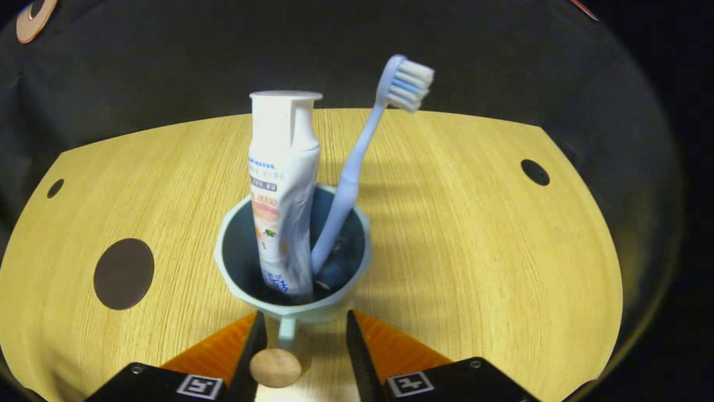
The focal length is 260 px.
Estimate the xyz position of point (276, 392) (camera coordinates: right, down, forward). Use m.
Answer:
(-0.049, 0.167, 0.132)

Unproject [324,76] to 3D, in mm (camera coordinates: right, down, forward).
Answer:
(-34, -189, 300)

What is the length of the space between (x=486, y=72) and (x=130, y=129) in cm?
60.7

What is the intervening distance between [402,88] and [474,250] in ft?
0.665

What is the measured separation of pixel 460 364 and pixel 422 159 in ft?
0.877

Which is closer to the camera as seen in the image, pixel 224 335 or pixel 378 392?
pixel 378 392

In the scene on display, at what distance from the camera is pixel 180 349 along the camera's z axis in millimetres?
137

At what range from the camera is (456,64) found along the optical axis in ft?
0.923

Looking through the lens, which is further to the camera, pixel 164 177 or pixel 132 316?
pixel 164 177

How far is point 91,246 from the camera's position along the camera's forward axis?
172 mm

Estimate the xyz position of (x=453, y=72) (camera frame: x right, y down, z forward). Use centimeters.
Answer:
(14.8, -20.1, 29.6)

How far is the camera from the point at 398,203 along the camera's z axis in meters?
0.258

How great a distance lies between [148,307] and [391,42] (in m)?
0.423

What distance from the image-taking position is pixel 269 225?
0.104 meters

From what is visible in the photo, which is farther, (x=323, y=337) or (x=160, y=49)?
(x=160, y=49)

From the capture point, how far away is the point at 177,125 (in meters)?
0.327

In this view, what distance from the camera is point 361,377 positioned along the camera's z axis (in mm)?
87

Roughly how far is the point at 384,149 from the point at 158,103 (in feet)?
1.168

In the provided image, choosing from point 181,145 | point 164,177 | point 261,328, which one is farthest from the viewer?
point 181,145

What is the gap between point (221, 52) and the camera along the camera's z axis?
0.767 feet

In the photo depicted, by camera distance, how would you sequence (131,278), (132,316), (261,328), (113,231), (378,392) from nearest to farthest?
(378,392), (261,328), (132,316), (131,278), (113,231)

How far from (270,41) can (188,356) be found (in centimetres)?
34.3

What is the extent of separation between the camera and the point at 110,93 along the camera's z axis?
21.9cm
